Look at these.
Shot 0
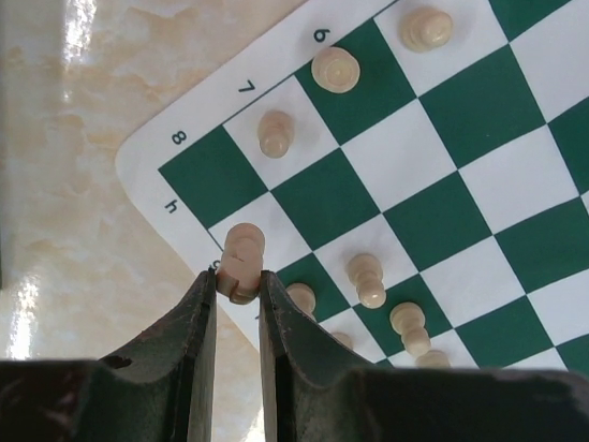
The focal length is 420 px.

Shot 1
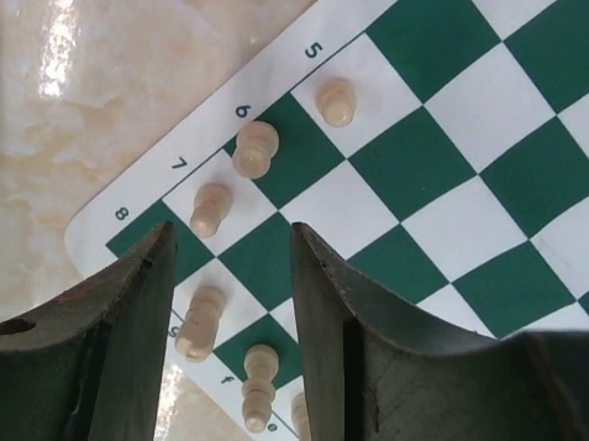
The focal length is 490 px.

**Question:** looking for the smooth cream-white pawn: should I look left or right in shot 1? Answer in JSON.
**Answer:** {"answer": "left"}

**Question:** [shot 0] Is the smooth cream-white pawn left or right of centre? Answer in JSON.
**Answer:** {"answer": "right"}

